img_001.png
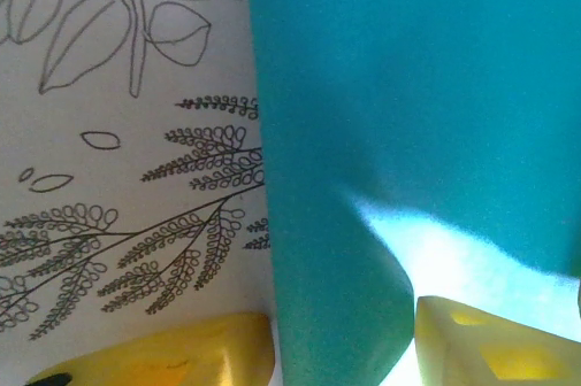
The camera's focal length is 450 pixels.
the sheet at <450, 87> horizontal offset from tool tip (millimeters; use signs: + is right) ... 21
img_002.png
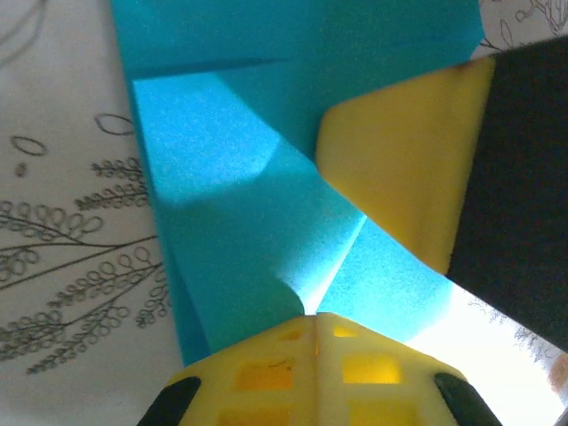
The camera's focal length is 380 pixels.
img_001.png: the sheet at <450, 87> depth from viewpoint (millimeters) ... 82
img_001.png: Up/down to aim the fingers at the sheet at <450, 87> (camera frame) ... up
